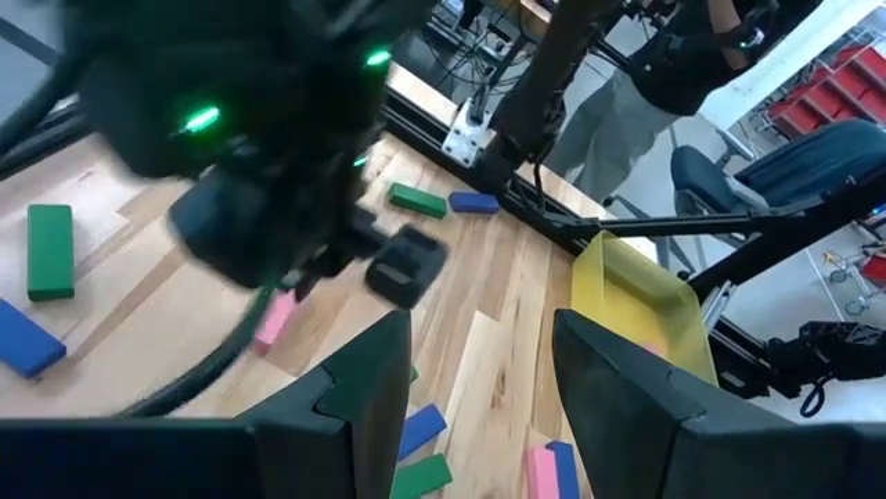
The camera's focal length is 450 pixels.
Measured sideways from the fingers, the position of the pink block at (540, 456) is 8.1 cm to the right.
In this camera frame, the fingers aim at the pink block at (540, 456) once they move down.
The move that takes the tool tip to the blue block at (32, 351), in its own frame, is 27.3 cm to the left, 9.9 cm down and 14.6 cm forward.
Measured left/right from the fingertips, the green block at (50, 219) sits 30.5 cm to the left.
